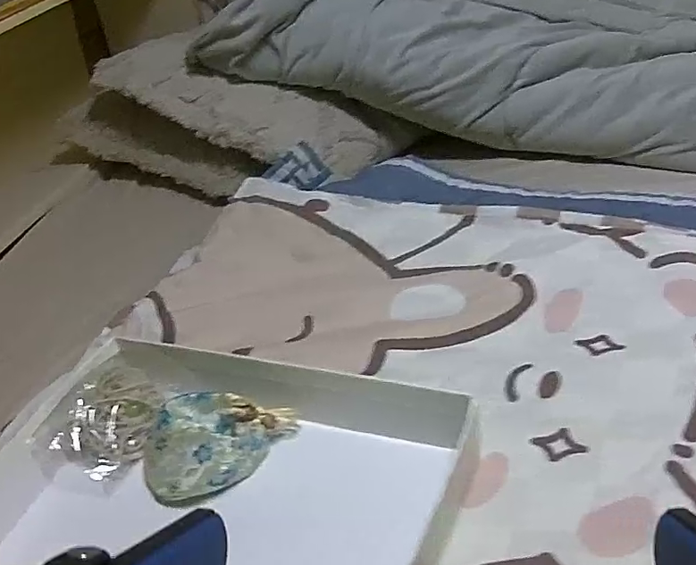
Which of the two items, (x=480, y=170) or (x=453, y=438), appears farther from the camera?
(x=480, y=170)

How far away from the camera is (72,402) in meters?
0.474

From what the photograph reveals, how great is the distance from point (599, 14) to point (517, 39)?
142 millimetres

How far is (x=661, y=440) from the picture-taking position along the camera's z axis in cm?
37.4

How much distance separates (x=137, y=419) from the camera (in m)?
0.471

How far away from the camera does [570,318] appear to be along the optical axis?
48.9cm

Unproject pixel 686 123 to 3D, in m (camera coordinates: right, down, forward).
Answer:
(0.365, -0.185, 0.653)

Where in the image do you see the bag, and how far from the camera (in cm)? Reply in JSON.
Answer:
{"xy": [104, 418], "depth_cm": 46.3}

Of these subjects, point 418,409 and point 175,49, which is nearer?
point 418,409

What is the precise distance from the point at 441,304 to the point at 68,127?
2.254 ft

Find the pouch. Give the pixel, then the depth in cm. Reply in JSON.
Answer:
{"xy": [204, 444], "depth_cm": 42.5}

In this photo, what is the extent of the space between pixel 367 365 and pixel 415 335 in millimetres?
46

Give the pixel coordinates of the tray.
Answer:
[431,471]

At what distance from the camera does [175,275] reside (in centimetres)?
62.8

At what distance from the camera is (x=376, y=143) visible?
0.817 metres

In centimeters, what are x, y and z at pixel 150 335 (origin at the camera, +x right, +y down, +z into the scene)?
(-17.7, 4.4, 57.5)

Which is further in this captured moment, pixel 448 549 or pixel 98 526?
pixel 98 526

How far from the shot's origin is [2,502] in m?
0.425

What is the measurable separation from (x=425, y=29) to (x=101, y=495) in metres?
0.605

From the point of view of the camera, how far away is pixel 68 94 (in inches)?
45.63
